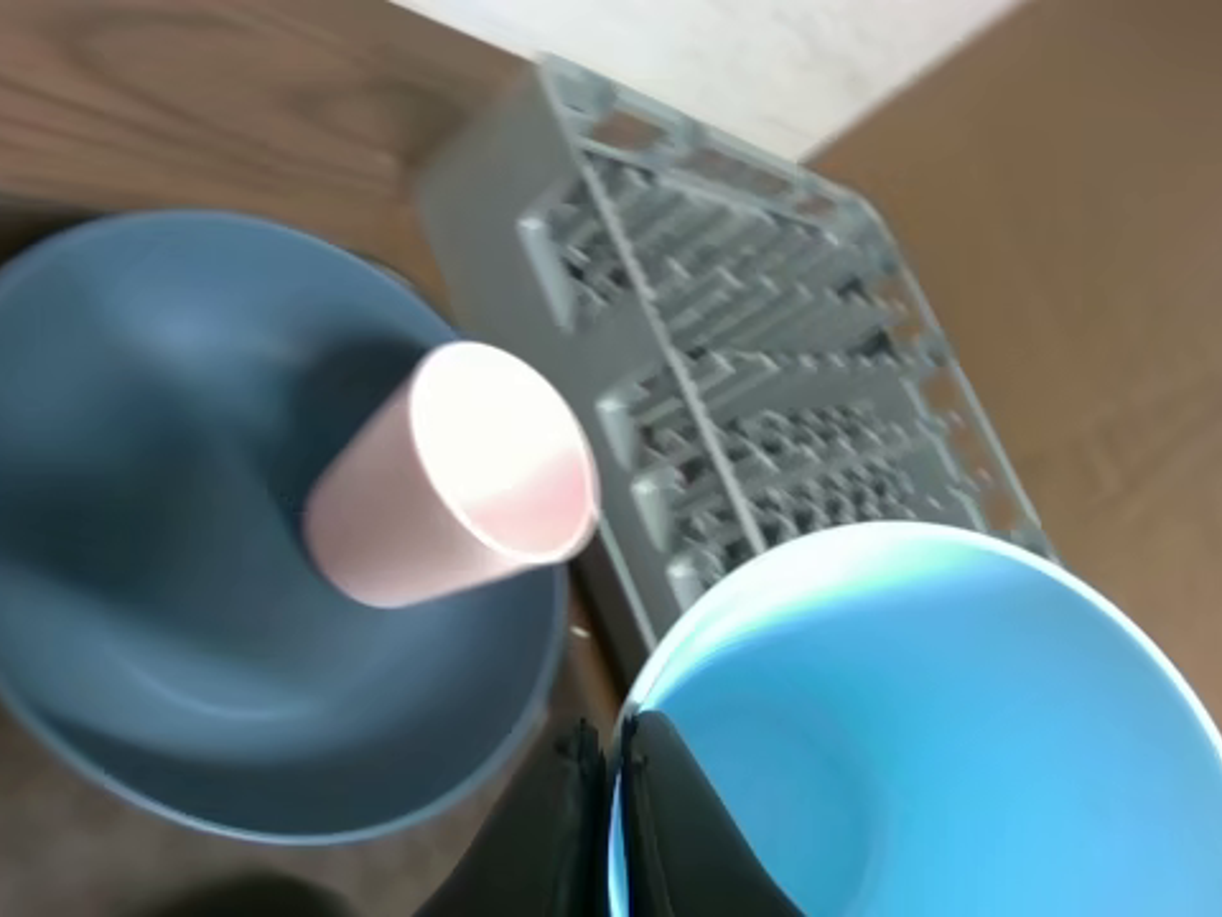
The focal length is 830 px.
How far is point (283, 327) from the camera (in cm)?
31.0
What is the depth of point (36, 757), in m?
0.215
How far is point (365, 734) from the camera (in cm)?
27.3
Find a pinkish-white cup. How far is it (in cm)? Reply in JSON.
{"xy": [477, 408], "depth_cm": 28.9}
